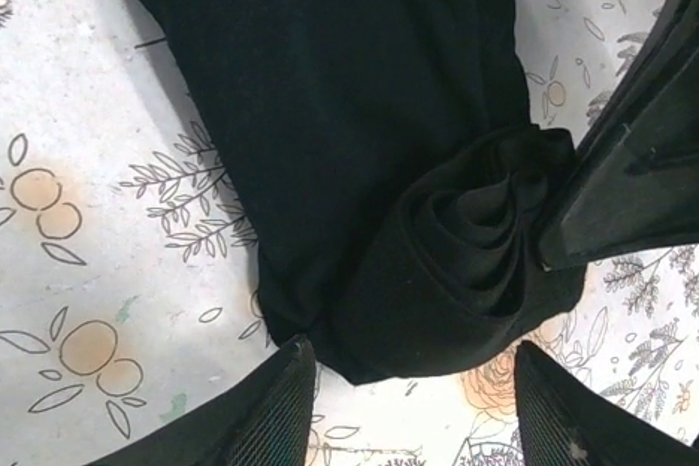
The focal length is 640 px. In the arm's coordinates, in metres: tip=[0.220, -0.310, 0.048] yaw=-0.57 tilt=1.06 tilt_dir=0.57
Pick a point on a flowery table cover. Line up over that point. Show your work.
Flowery table cover: pixel (24, 314)
Where the gripper would land: (394, 347)
Error right in the image ≈ -0.076 m
Error up in the image ≈ 0.009 m
Image right, in the arm's axes = (cos(yaw), sin(yaw)) = (cos(-0.57), sin(-0.57)) = (0.842, -0.540)
Image up, in the arm's axes = (-sin(yaw), cos(yaw)) = (0.540, 0.842)
Move = error right × image right + error up × image up = -0.076 × (0.842, -0.540) + 0.009 × (0.540, 0.842) = (-0.059, 0.049) m
New position = tip + move = (0.220, -0.310) + (-0.059, 0.049) = (0.161, -0.261) m
Distance to move = √((-0.059)² + 0.049²) = 0.077 m
Already lined up (within 0.02 m)? 0.077 ≥ 0.02, so no
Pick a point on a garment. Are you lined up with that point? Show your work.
Garment: pixel (332, 9)
Where the gripper would land: (394, 347)
Error right in the image ≈ -0.009 m
Error up in the image ≈ 0.088 m
Image right, in the arm's axes = (cos(yaw), sin(yaw)) = (cos(-0.57), sin(-0.57)) = (0.842, -0.540)
Image up, in the arm's axes = (-sin(yaw), cos(yaw)) = (0.540, 0.842)
Move = error right × image right + error up × image up = -0.009 × (0.842, -0.540) + 0.088 × (0.540, 0.842) = (0.040, 0.079) m
New position = tip + move = (0.220, -0.310) + (0.040, 0.079) = (0.260, -0.231) m
Distance to move = √(0.040² + 0.079²) = 0.089 m
Lined up (within 0.02 m)? 0.089 ≥ 0.02, so no
